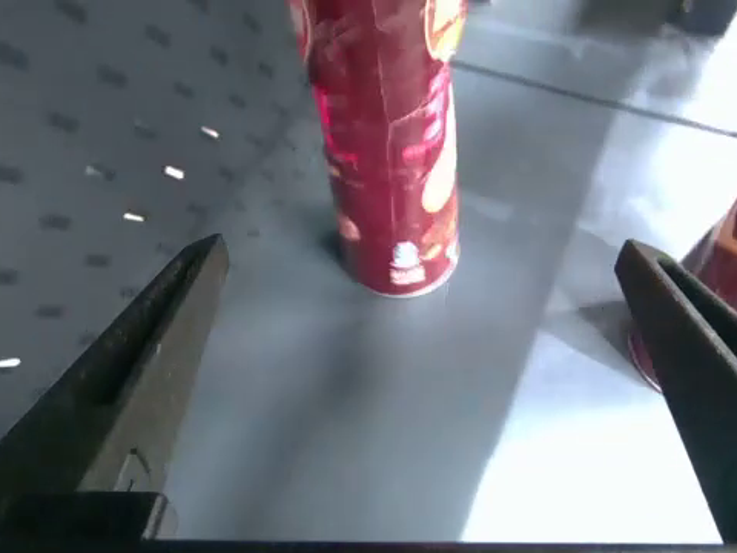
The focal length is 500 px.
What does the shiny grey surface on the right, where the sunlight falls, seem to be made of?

Smooth metal

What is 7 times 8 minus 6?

50

What depth would a depth sensor at the camera report for the spot at pixel (249, 452)? A rough figure will do. Don't use digits.

twenty-four centimetres

Measure how far the spot seen at (390, 154) and the spot at pixel (508, 229) are from each other. A rough figure will do. Don't use digits.

twelve centimetres

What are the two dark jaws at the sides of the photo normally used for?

Gripping and picking things up

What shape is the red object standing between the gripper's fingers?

A tall cylinder

